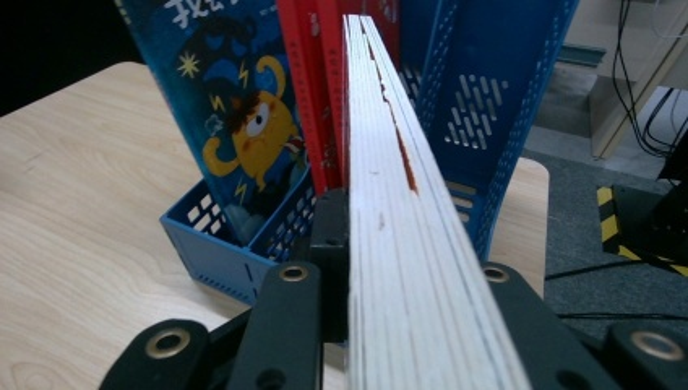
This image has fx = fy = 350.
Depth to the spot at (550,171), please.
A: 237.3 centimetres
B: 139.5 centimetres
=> B
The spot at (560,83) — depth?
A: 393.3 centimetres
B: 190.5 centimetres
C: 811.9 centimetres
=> B
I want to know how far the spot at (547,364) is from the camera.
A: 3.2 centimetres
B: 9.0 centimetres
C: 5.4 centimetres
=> C
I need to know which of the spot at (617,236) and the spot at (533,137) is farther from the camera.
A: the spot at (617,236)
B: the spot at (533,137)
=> B
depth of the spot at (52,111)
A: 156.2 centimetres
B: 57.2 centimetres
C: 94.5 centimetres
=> B
